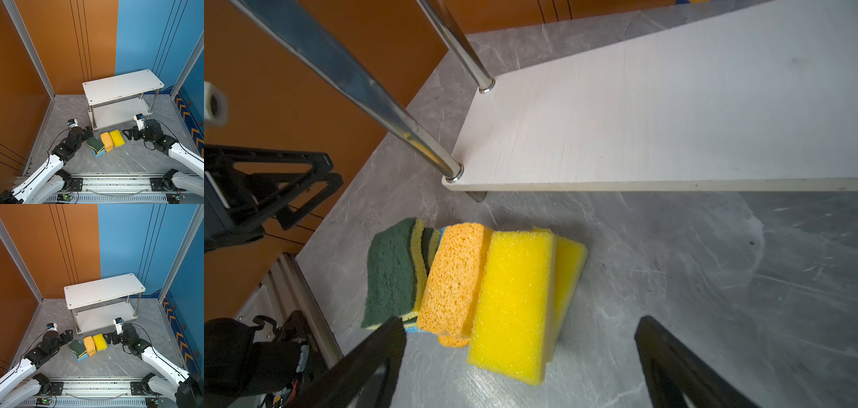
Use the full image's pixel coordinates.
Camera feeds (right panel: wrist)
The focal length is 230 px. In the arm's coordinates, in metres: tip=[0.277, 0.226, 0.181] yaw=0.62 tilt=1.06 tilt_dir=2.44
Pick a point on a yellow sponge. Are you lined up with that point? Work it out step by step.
Yellow sponge: at (516, 299)
Spot straight below the gripper: (591, 337)
Offset right in the picture ≈ -0.052 m
Offset up in the picture ≈ 0.027 m
Picture right, in the arm's axes = (cos(yaw), sin(yaw)) = (cos(0.62), sin(0.62)) = (0.814, 0.581)
Picture up, in the arm's axes = (-sin(yaw), cos(yaw)) = (-0.581, 0.814)
Move = offset right × picture right + offset up × picture up = -0.052 × (0.814, 0.581) + 0.027 × (-0.581, 0.814) = (-0.058, -0.008) m
New position = tip + move = (0.277, 0.226) + (-0.058, -0.008) = (0.219, 0.218) m
Distance to move = √((-0.058)² + (-0.008)²) = 0.059 m
Lined up (within 0.02 m)? 0.059 ≥ 0.02, so no
